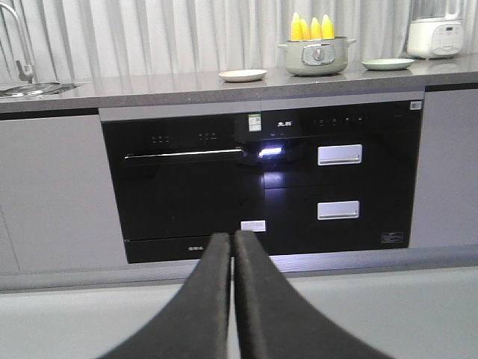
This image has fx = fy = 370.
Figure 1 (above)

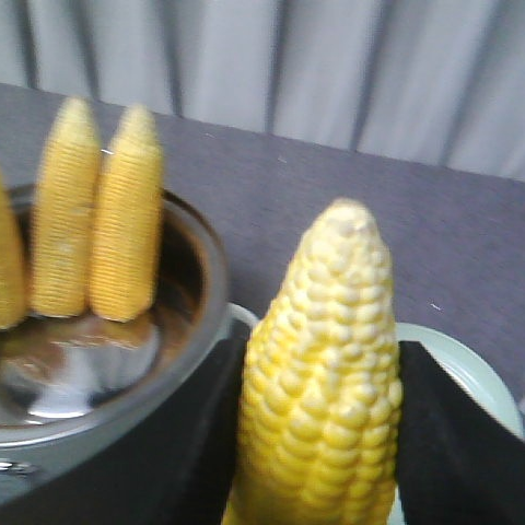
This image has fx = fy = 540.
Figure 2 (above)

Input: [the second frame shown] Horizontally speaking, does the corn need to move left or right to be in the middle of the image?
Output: Right
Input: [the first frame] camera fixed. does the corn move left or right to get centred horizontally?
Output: Left
